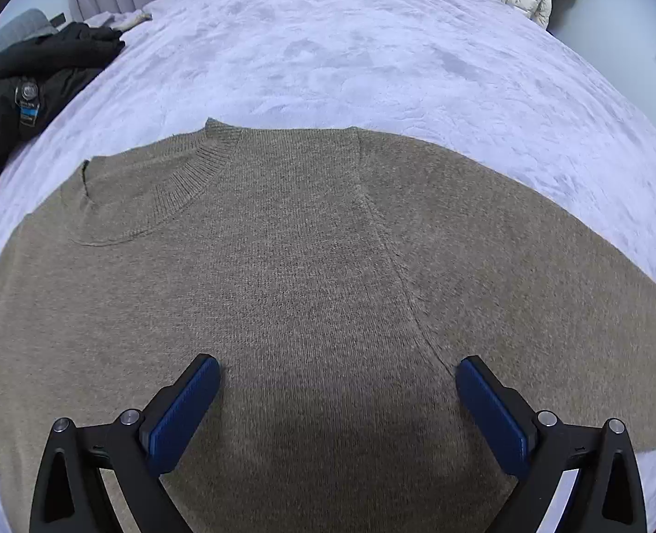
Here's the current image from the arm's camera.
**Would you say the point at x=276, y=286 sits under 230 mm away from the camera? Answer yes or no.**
yes

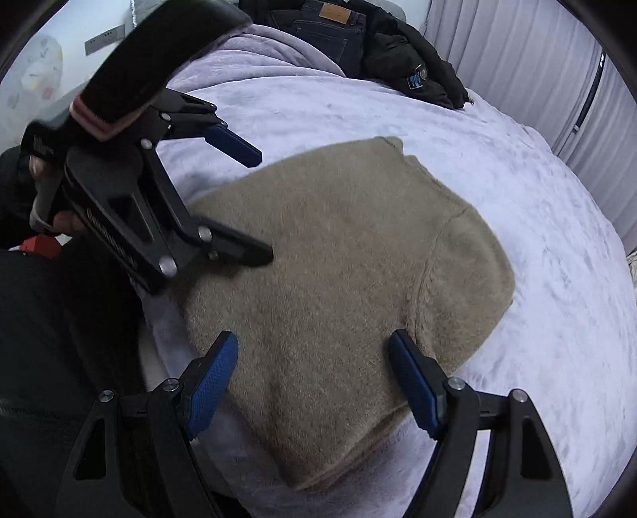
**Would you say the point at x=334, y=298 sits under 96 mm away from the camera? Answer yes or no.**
no

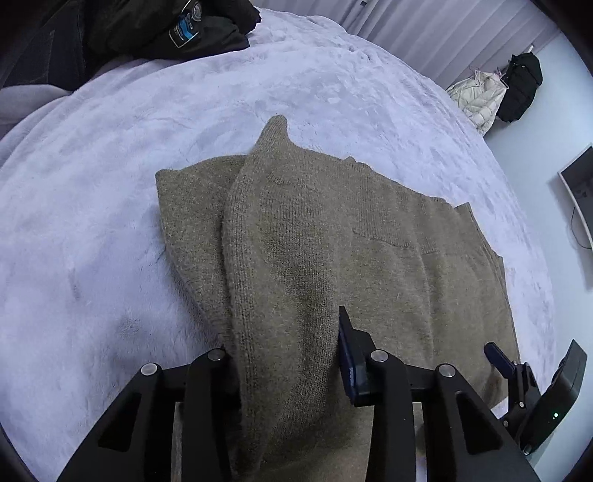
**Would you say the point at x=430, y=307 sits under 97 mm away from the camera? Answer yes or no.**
no

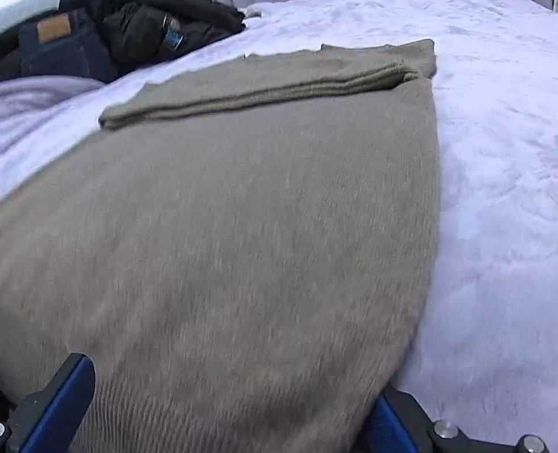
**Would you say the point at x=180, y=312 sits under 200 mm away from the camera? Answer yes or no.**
yes

